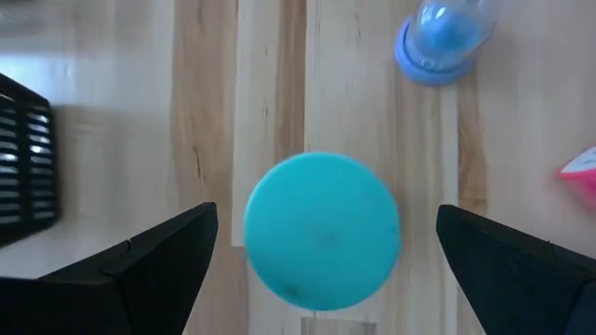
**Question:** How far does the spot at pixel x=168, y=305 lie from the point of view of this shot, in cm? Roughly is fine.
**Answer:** 8 cm

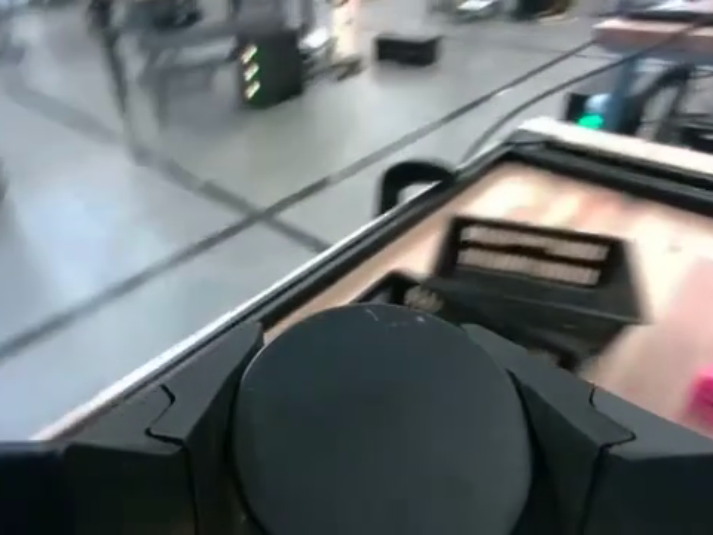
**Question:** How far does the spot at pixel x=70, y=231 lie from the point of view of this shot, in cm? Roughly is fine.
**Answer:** 231 cm

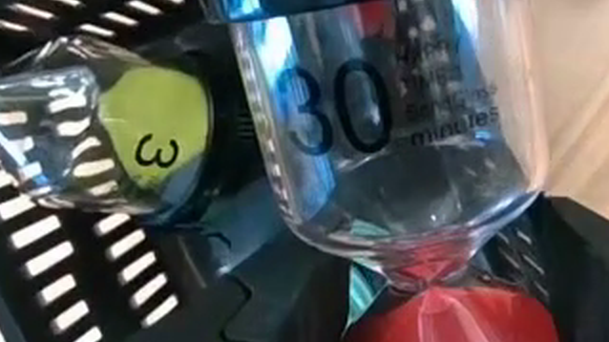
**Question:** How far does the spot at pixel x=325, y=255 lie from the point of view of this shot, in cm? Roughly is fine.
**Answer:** 8 cm

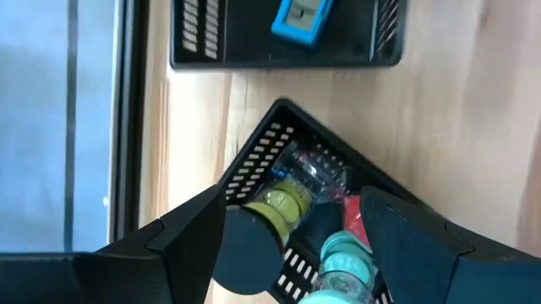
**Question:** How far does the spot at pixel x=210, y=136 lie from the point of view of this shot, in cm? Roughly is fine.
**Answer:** 24 cm

